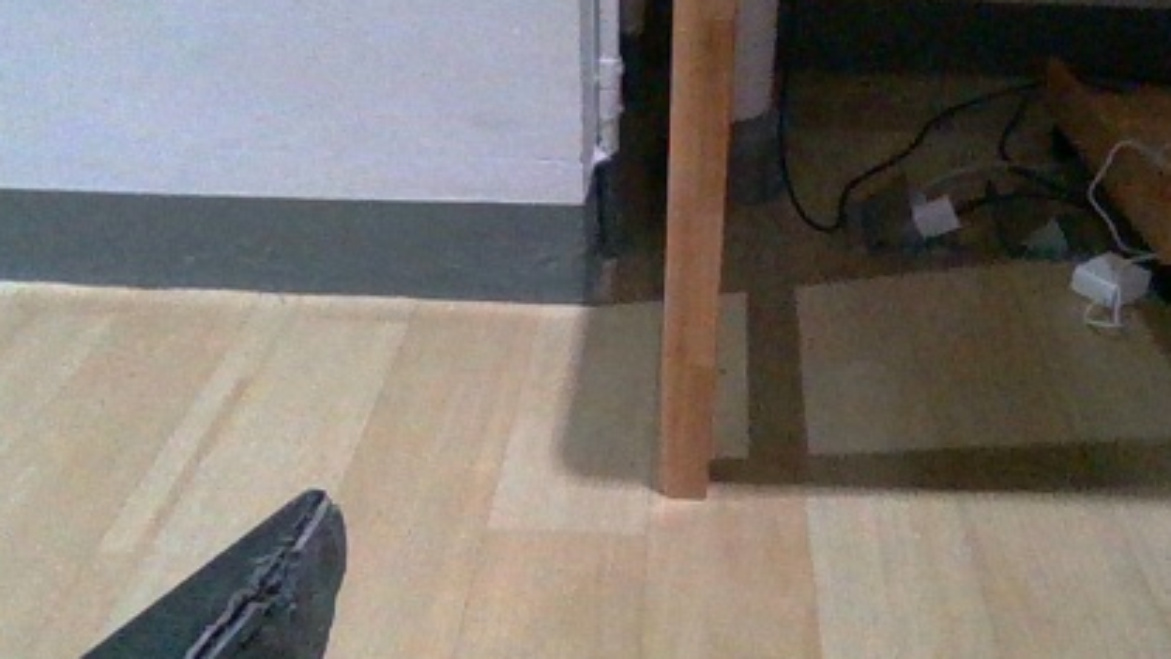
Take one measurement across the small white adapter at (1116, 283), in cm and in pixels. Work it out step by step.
Physical size ≈ 7.3 cm
Edges: (1080, 265), (1145, 298)
Size in pixels = √((1145 − 1080)² + (298 − 265)²) = 73 px
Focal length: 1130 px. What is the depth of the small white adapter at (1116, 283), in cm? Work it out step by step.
Depth = focal length × physical size ÷ size in pixels = 1130 × 7.3 ÷ 73 = 113.0 cm
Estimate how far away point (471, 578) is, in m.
0.820
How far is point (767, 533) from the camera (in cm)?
86.9
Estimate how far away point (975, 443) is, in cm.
96.9
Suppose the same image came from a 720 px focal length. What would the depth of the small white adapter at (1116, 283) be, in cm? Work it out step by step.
Depth = focal length × physical size ÷ size in pixels = 720 × 7.3 ÷ 73 = 72.0 cm
